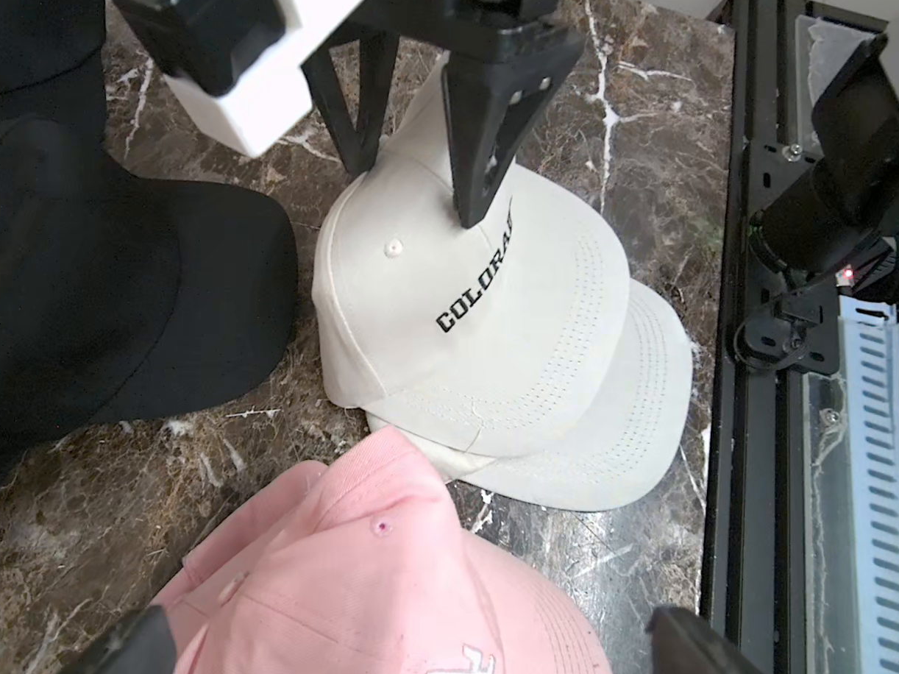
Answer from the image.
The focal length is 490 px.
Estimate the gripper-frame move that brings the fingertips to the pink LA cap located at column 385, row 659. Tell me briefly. The fingertips need to go 0.7 centimetres to the left, 8.1 centimetres down and 4.6 centimetres forward.
